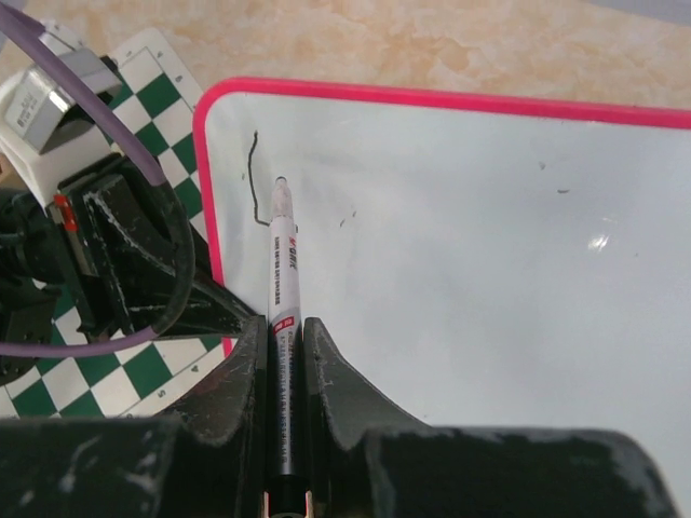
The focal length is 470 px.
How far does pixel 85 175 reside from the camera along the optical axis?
0.235 metres

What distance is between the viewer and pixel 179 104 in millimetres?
443

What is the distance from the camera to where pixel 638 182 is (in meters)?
0.185

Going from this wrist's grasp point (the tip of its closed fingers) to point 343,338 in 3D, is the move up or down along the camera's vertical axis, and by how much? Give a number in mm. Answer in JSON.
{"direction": "down", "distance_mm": 25}

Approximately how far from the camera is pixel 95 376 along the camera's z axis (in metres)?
0.402

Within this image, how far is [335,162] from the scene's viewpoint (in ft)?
0.684

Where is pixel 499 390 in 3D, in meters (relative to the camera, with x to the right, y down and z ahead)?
(0.085, 0.073, 0.268)

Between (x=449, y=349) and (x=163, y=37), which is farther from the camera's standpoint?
(x=163, y=37)

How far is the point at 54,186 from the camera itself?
0.223 metres

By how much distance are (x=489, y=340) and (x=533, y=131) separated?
0.372 ft

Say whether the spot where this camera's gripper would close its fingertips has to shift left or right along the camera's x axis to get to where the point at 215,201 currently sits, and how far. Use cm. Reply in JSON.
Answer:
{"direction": "left", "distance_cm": 4.8}

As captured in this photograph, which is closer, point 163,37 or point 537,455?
point 537,455

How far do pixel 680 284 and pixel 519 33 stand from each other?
0.984 ft

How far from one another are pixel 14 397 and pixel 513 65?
1.778 feet

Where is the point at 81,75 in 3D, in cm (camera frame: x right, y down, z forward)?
(-12.1, -8.5, 20.3)

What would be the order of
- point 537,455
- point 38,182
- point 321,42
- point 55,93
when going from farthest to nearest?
point 321,42
point 38,182
point 55,93
point 537,455

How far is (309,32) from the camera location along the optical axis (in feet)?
1.454

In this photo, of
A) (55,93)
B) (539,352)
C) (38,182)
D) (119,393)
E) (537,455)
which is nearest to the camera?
(537,455)

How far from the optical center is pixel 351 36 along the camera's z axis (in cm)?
43.8

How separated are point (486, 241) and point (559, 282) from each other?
3.9 centimetres

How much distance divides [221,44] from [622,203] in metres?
0.396

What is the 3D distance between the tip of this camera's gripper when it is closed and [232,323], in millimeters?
131

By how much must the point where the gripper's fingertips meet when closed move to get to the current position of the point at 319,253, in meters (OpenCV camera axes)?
(0.003, -0.025, 0.093)

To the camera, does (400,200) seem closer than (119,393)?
Yes

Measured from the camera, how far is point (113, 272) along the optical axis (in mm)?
246

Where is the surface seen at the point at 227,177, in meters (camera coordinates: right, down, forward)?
(-0.057, -0.039, 0.220)

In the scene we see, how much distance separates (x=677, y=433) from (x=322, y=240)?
0.207 metres
